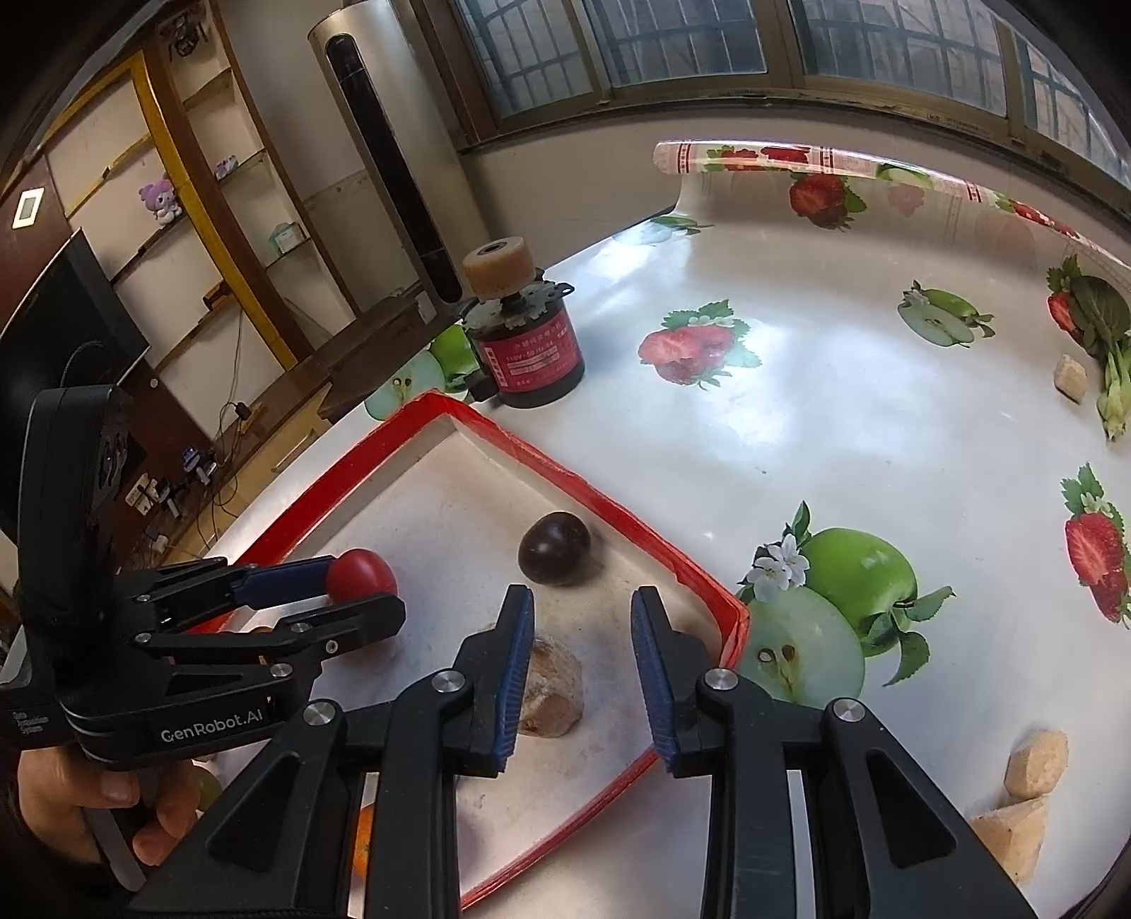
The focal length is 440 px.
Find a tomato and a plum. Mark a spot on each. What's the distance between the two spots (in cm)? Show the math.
Tomato: pixel (360, 575), depth ≈ 16.3 cm
Plum: pixel (554, 548), depth ≈ 15.2 cm
Difference across the image ≈ 8.4 cm
Depth difference = 16.3 − 15.2 = 1.1 cm
Total distance = √(difference across the image² + depth difference²) = √(8.4² + 1.1²) = 8.5 cm
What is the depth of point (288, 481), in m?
0.238
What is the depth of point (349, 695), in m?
0.155
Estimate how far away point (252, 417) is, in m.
1.448
